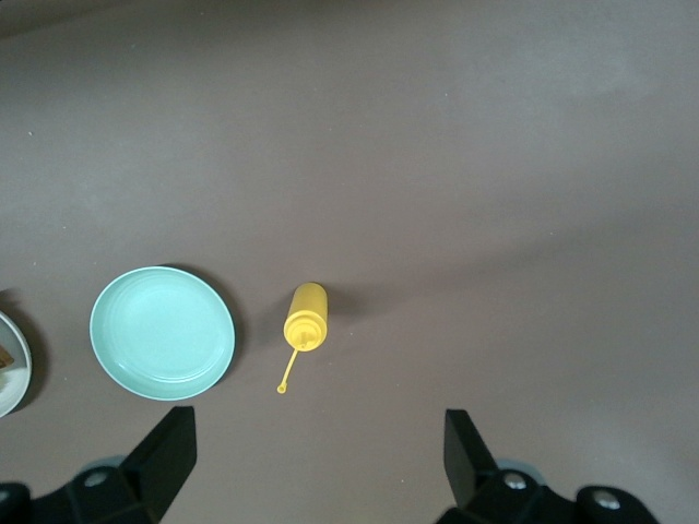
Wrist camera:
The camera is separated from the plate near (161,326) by 60.2 cm.
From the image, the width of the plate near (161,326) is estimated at 19.9 cm.
